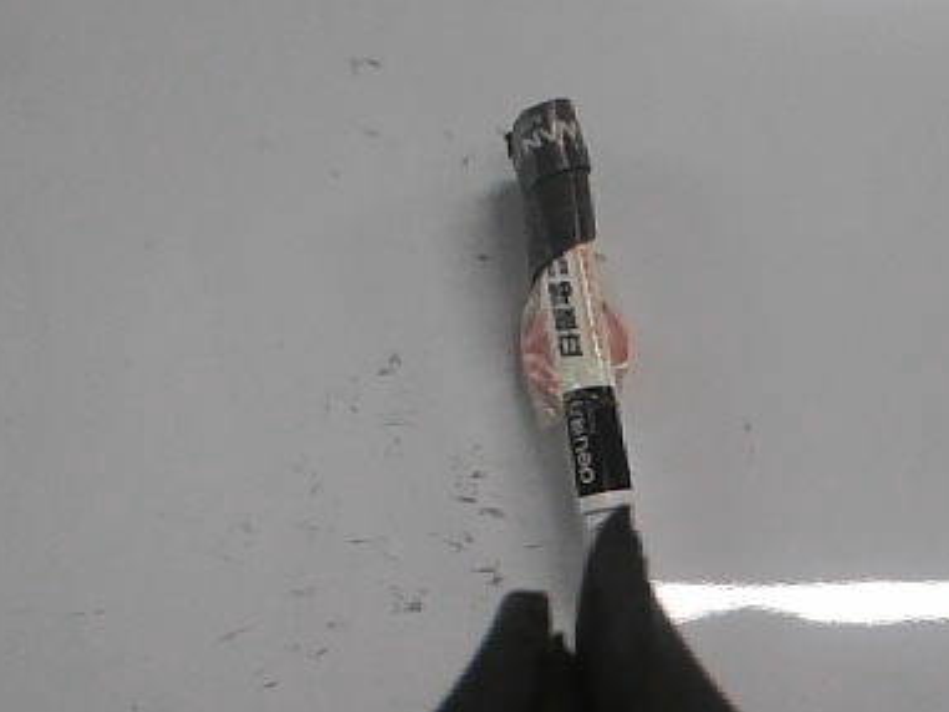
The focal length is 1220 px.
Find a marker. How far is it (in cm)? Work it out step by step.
Location: (574, 339)
Edges: (556, 100), (586, 527)
Apparent size = √((586 - 556)² + (527 - 100)²) = 428 px
Physical size ≈ 10.7 cm
Depth = focal length × physical size / apparent size = 1220 × 10.7 / 428 = 30.5 cm
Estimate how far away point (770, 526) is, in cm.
33.6
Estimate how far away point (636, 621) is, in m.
0.109
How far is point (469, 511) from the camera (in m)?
0.336
